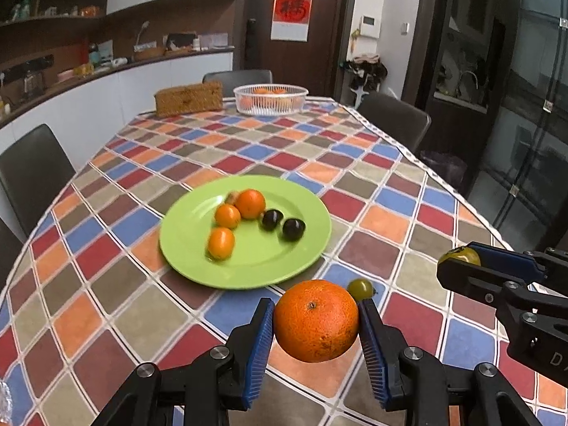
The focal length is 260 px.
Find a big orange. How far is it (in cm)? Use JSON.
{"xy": [315, 322], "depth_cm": 10.0}
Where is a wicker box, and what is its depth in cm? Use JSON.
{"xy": [204, 96], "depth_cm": 74.1}
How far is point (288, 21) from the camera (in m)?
1.637
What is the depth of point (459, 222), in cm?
40.3
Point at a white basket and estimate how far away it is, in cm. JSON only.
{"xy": [255, 104], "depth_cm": 73.7}
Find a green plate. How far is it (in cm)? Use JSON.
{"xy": [261, 258], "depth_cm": 28.7}
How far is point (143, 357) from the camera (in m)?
0.180
